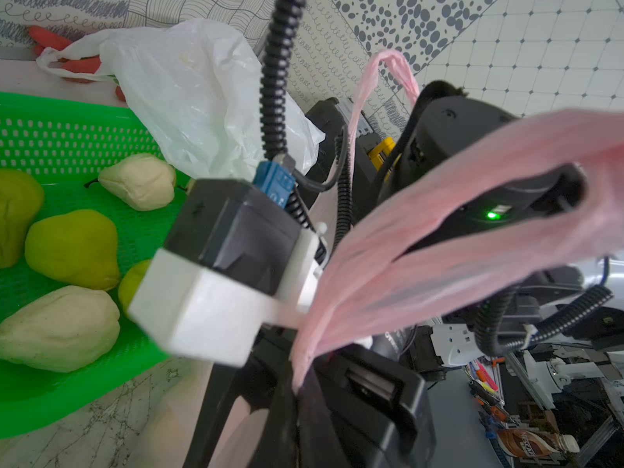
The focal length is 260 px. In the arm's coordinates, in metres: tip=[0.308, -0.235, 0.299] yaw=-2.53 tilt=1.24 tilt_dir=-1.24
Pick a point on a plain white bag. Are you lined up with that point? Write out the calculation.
Plain white bag: pixel (193, 93)
Spot straight below the gripper: (235, 394)
Offset right in the picture ~ -0.069 m
Offset up in the picture ~ 0.344 m
Picture right, in the arm's axes = (cos(yaw), sin(yaw)) = (cos(-2.53), sin(-2.53)) = (-0.819, -0.574)
Picture up, in the arm's axes = (-sin(yaw), cos(yaw)) = (0.574, -0.819)
Move = offset right * picture right + offset up * picture up = -0.069 * (-0.819, -0.574) + 0.344 * (0.574, -0.819) = (0.254, -0.242) m
New position = tip + move = (0.308, -0.235) + (0.254, -0.242) = (0.562, -0.477) m
Length of the move = sqrt(0.254**2 + (-0.242)**2) = 0.351 m
Lined up (within 0.02 m)? 0.351 >= 0.02, so no
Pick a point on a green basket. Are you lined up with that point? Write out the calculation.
Green basket: pixel (50, 133)
Spot straight below the gripper: (235, 394)
Offset right in the picture ~ -0.172 m
Offset up in the picture ~ 0.225 m
Picture right, in the arm's axes = (cos(yaw), sin(yaw)) = (cos(-2.53), sin(-2.53)) = (-0.819, -0.574)
Picture up, in the arm's axes = (-sin(yaw), cos(yaw)) = (0.574, -0.819)
Move = offset right * picture right + offset up * picture up = -0.172 * (-0.819, -0.574) + 0.225 * (0.574, -0.819) = (0.270, -0.086) m
New position = tip + move = (0.308, -0.235) + (0.270, -0.086) = (0.578, -0.321) m
Length of the move = sqrt(0.270**2 + (-0.086)**2) = 0.283 m
Lined up (within 0.02 m)? 0.283 >= 0.02, so no
